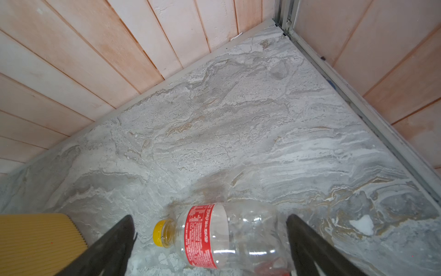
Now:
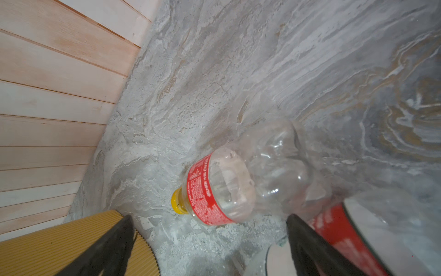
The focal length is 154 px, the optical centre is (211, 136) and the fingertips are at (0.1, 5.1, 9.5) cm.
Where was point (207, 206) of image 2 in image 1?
[200, 249]
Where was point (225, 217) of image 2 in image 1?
[212, 262]
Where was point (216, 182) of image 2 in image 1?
[214, 232]
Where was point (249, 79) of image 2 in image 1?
[249, 158]
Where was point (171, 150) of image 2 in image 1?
[164, 181]
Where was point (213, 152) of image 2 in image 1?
[211, 203]
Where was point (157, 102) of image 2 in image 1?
[166, 134]
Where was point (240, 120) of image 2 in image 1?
[233, 184]
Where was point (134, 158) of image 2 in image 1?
[119, 171]
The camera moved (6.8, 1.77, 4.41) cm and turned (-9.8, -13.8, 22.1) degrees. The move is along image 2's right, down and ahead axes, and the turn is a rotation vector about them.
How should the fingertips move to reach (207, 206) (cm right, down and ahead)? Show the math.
Same point in image 1: (200, 249)
Lens distortion: small
Without the rotation = (200, 249) rotated by (9.8, 13.8, -22.1) degrees = (272, 206)
Parallax in x = 272 - 207 = 65 px
Pixels from centre = 272 - 211 = 61 px
Depth = (focal length * move right - pixels from centre * move ahead) / parallax = (154 * 6.8 - 61 * 4.41) / 65 = (1047.2 - 269.01) / 65 = 778.19 / 65 = 12.0 cm
Right of the camera ≈ -0.4 cm
Down from the camera ≈ 5.1 cm
From the fingertips = (right, down, depth) - fingertips = (-0.4, 5.1, 12.0) - (0.1, 5.1, 9.5) = (-0.5, 0.0, 2.5) cm
Is that point where the fingertips would close? no
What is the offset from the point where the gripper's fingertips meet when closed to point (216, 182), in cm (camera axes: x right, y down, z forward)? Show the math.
Same point in image 1: (214, 232)
Lens distortion: small
Without the rotation = (214, 232) rotated by (9.8, 13.8, -22.1) degrees = (280, 189)
Parallax in x = 280 - 216 = 64 px
Pixels from centre = 280 - 211 = 69 px
Depth = (focal length * move right - pixels from centre * move ahead) / parallax = (154 * 6.8 - 69 * 4.41) / 64 = (1047.2 - 304.29) / 64 = 742.91 / 64 = 11.6 cm
Right of the camera ≈ 0.4 cm
Down from the camera ≈ 3.3 cm
From the fingertips = (right, down, depth) - fingertips = (0.4, 3.3, 11.6) - (0.1, 5.1, 9.5) = (0.3, -1.8, 2.1) cm
Is that point where the fingertips would close? no
